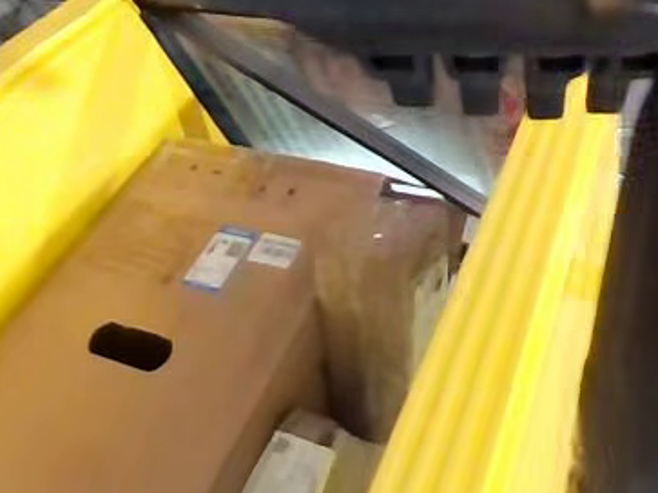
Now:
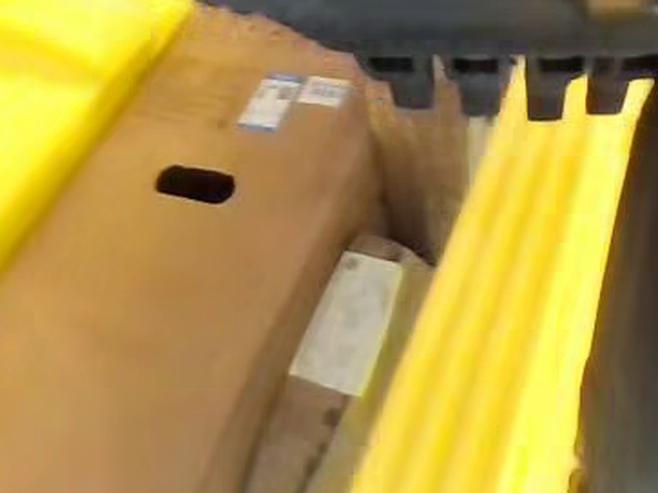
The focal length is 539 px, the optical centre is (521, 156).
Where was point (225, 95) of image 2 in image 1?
[174, 247]
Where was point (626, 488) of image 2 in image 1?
on the gripper
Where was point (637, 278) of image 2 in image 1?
on the gripper
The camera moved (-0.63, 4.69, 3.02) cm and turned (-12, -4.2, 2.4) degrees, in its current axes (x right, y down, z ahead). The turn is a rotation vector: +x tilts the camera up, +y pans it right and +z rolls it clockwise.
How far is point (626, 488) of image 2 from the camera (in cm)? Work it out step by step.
Match in image 1: it moves with the camera, so can't triangulate
Estimated depth ≈ 7.1 cm
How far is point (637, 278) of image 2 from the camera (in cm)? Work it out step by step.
Match in image 1: it moves with the camera, so can't triangulate
Estimated depth ≈ 6.7 cm
